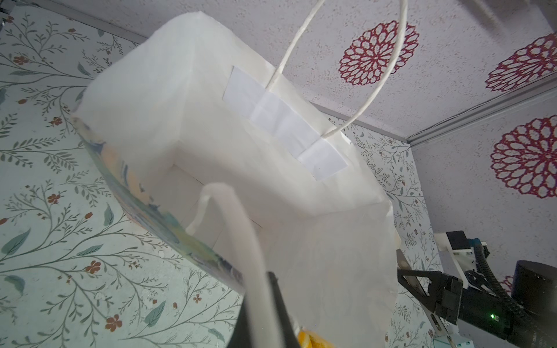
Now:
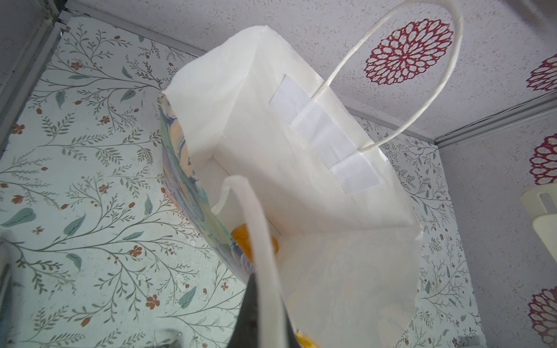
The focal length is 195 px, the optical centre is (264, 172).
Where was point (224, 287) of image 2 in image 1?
[197, 299]
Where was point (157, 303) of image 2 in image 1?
[118, 323]
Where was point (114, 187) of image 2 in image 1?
[67, 197]
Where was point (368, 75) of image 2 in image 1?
[342, 75]
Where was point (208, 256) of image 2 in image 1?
[178, 267]
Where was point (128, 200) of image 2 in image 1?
[84, 211]
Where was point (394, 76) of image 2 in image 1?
[367, 77]
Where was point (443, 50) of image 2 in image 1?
[411, 52]
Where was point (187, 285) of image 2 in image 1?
[155, 301]
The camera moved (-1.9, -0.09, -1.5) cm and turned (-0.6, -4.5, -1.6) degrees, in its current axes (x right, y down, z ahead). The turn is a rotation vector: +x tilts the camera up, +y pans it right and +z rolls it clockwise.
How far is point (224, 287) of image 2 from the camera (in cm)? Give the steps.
Match in image 1: (197, 299)
Lens distortion: small, but non-square pixels can throw off triangulation
Estimated depth ≈ 33.8 cm
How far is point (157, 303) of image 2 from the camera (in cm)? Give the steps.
Match in image 1: (118, 323)
Lens distortion: small, but non-square pixels can throw off triangulation
Estimated depth ≈ 29.7 cm
